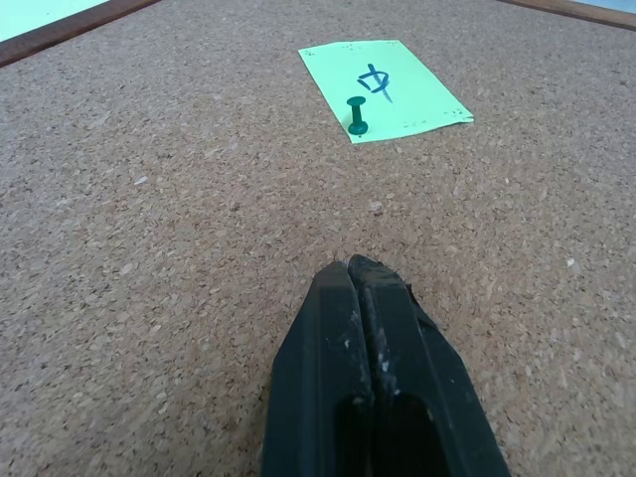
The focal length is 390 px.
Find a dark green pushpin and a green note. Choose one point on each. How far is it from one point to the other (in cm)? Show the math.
Dark green pushpin: pixel (359, 126), depth: about 14.9 cm
Green note: pixel (407, 103), depth: about 16.2 cm
Offset across the image: about 2.5 cm
Depth offset = 16.2 - 14.9 = 1.3 cm
Total distance = sqrt(offset across the image^2 + depth offset^2) = sqrt(2.5^2 + 1.3^2) = 2.8 cm
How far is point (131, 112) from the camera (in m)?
0.15
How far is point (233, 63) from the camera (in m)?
0.18
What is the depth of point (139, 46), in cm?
18.9
